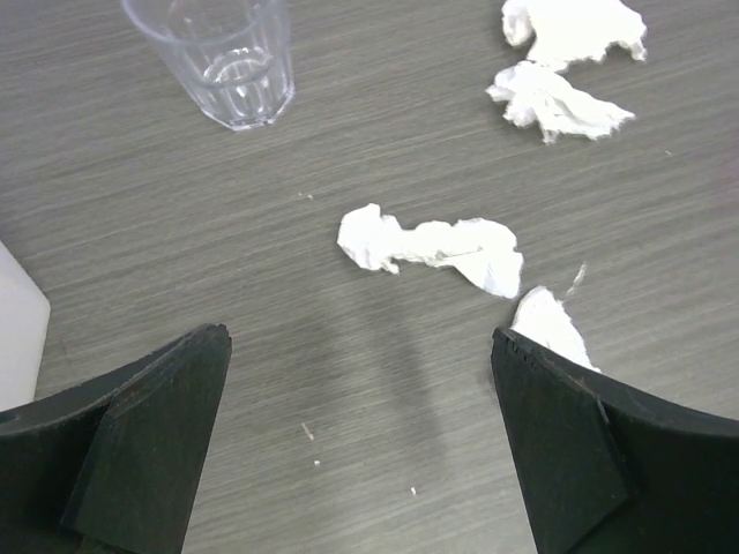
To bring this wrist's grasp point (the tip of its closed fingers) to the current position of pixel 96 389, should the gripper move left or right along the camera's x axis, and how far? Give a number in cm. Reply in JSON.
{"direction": "left", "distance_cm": 5.2}

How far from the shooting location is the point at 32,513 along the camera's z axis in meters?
0.063

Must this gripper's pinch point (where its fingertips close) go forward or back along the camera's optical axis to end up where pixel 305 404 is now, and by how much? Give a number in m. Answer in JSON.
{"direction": "forward", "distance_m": 0.111}

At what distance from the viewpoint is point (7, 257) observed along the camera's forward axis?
272 millimetres

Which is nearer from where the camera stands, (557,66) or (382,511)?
(382,511)

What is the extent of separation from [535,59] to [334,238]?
0.592 feet

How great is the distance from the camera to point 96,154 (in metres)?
0.300

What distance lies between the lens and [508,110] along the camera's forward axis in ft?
0.952

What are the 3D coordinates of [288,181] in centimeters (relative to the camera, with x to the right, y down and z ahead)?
(-5.4, -6.4, 29.5)

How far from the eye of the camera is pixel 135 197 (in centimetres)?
29.2

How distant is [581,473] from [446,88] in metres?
0.281

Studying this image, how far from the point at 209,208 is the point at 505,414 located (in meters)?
0.228

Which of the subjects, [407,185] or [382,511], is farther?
[407,185]

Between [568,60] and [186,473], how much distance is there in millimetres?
323

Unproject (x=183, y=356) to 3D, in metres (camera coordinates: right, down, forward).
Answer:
(-0.048, 0.019, 0.115)

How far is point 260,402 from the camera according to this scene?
0.856 ft

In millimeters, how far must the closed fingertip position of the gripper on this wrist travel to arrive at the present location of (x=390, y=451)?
131

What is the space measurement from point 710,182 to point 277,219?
284mm

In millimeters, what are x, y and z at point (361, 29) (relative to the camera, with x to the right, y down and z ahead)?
(-6, -180, 324)

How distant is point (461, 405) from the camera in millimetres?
260

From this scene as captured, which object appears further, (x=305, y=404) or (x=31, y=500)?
(x=305, y=404)

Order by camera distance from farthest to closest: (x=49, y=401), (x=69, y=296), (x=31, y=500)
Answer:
(x=69, y=296) → (x=49, y=401) → (x=31, y=500)

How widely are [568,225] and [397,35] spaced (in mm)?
180

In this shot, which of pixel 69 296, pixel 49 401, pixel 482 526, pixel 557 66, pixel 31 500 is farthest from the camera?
pixel 557 66

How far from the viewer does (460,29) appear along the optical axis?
32.4 centimetres

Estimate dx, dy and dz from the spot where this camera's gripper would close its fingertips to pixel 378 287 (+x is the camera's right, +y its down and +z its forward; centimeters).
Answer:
(0.8, -1.3, 12.8)

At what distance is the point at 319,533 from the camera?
0.799 ft
